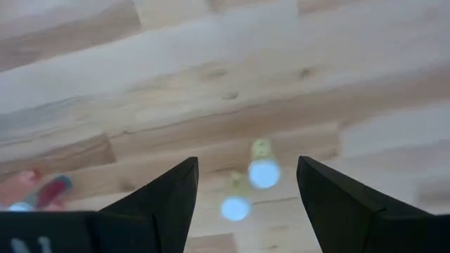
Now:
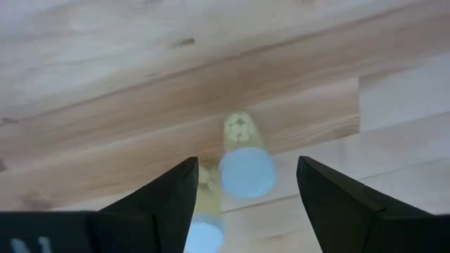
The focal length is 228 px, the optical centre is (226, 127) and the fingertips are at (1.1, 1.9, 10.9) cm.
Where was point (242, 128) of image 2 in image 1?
[263, 148]
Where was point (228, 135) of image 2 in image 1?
[254, 151]
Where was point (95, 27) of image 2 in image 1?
[183, 86]
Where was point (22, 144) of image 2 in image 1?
[128, 147]
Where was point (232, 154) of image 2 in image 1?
[255, 163]
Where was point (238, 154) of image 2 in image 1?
[259, 163]
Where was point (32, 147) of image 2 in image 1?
[134, 149]
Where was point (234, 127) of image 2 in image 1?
[258, 146]
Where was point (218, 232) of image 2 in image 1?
[244, 206]
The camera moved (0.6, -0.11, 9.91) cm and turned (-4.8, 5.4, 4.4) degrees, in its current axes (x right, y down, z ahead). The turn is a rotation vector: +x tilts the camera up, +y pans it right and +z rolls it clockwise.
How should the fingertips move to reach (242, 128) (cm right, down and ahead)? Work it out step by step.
Match in image 1: (263, 148)
Lens distortion: small
Corrected for the turn = (263, 148) rotated by (4.8, -5.4, -4.4) degrees = (242, 127)
Parallax in y = 127 - 128 = -1 px, too small to triangulate
Depth by eye: about 13.5 cm
Right of the camera = (x - centre x) * depth / focal length = (242 - 226) * 13.5 / 228 = 0.9 cm
Down from the camera = (y - centre y) * depth / focal length = (128 - 127) * 13.5 / 228 = 0.1 cm
Offset = (right, down, depth) - fingertips = (0.9, 0.1, 13.5) - (1.1, 1.9, 10.9) = (-0.2, -1.8, 2.6) cm
Between the fingers? no
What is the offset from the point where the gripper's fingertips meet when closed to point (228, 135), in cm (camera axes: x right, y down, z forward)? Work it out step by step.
Match in image 1: (254, 151)
Lens distortion: small
Corrected for the turn = (254, 151) rotated by (4.8, -5.4, -4.4) degrees = (233, 130)
Parallax in x = 233 - 228 = 5 px, too small to triangulate
Depth by eye: about 13.5 cm
Right of the camera = (x - centre x) * depth / focal length = (228 - 226) * 13.5 / 228 = 0.1 cm
Down from the camera = (y - centre y) * depth / focal length = (135 - 127) * 13.5 / 228 = 0.5 cm
Offset = (right, down, depth) - fingertips = (0.1, 0.5, 13.5) - (1.1, 1.9, 10.9) = (-1.0, -1.4, 2.6) cm
Between the fingers? no
